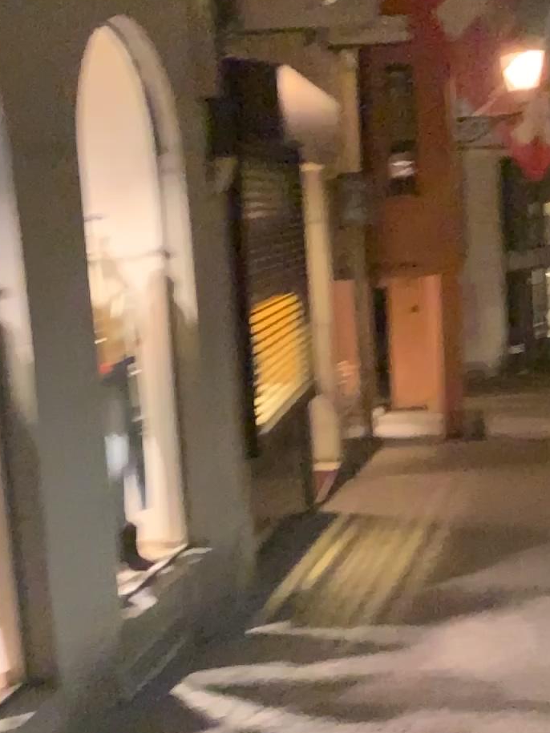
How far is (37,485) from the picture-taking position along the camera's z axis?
4813mm

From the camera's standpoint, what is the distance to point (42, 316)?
189 inches

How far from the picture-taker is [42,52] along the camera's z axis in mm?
4876

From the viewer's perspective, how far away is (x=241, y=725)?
16.2 ft

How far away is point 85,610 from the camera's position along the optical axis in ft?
16.4

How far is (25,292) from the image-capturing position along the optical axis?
15.6 feet
